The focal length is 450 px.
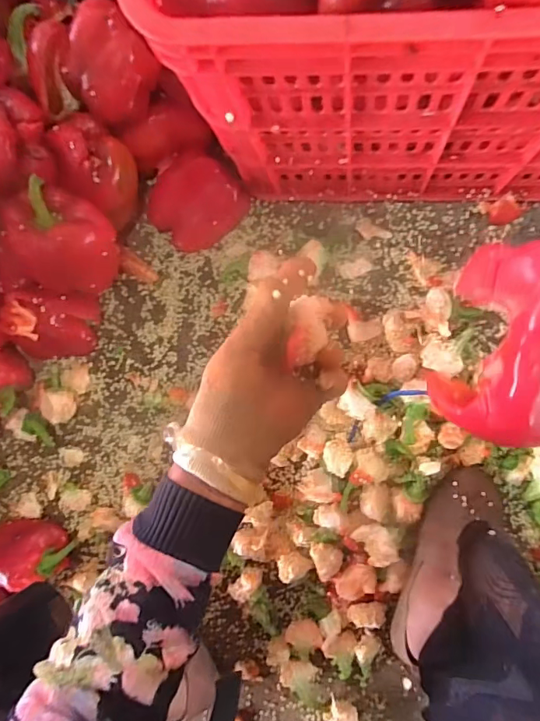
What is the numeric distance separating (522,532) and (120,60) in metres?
0.68

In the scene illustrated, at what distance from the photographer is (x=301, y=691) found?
1.812ft

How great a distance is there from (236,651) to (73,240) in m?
0.55

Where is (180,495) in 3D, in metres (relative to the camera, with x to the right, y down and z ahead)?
(-0.058, 0.091, 0.299)

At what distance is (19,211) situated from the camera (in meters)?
0.51

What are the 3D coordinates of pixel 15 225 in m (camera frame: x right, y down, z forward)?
(-0.261, -0.137, 0.504)

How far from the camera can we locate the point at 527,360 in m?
0.21

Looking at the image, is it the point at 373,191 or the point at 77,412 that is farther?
the point at 77,412

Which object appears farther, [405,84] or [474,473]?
[474,473]

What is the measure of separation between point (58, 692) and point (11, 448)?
1.468 ft

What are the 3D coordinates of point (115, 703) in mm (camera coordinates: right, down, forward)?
(-91, 205, 261)

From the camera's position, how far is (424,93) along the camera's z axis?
0.34 metres

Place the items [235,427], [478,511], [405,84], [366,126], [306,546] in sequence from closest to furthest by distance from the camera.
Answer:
[235,427], [405,84], [366,126], [478,511], [306,546]

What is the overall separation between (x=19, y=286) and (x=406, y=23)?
0.51m

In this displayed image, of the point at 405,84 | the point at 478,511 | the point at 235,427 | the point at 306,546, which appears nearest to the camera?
the point at 235,427

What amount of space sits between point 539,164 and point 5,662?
2.157 ft

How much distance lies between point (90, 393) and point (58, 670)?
39.1 centimetres

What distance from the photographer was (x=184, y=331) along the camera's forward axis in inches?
23.41

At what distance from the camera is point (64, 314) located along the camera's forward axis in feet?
1.91

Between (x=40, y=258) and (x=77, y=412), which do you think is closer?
(x=40, y=258)

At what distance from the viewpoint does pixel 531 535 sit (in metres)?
0.51

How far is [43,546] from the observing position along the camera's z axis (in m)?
0.58

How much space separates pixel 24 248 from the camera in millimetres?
515
